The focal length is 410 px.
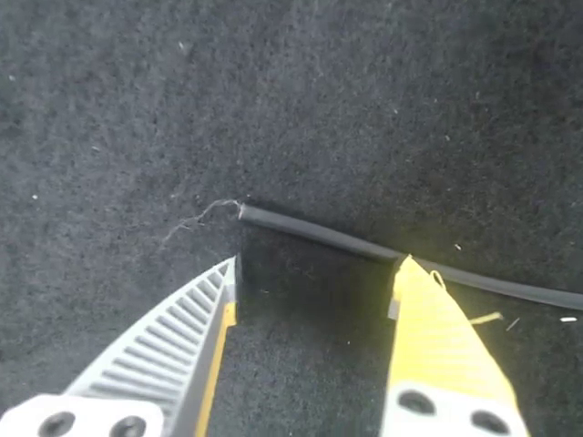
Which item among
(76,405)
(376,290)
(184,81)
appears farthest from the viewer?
(376,290)

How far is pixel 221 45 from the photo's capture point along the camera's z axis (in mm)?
102

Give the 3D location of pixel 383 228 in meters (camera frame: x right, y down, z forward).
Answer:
(0.029, 0.005, 0.118)

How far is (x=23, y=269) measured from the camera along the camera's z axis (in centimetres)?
11.9

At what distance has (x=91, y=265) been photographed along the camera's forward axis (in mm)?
119

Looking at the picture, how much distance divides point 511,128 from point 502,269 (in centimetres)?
4.1

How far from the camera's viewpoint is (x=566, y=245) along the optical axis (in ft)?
0.401

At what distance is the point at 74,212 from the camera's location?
0.374ft

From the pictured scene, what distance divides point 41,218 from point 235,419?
0.087 m

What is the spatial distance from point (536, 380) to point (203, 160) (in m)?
0.129

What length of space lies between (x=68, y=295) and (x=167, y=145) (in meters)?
0.054

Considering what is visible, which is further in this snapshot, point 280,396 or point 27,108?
point 280,396

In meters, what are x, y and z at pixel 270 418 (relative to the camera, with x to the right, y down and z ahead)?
(-0.003, 0.068, 0.137)

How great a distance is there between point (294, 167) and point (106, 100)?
0.167 feet

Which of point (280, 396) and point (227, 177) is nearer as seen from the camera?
point (227, 177)

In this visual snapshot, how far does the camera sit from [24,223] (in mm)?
115

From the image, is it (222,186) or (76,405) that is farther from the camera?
(222,186)

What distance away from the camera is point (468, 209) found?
0.117 metres

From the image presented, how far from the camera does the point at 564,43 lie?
0.104 m

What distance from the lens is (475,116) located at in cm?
10.9

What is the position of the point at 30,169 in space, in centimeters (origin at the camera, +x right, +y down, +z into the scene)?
(-6.6, -1.1, 11.0)

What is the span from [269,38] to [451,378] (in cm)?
8.5

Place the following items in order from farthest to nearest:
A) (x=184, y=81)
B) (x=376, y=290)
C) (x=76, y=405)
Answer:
(x=376, y=290), (x=184, y=81), (x=76, y=405)
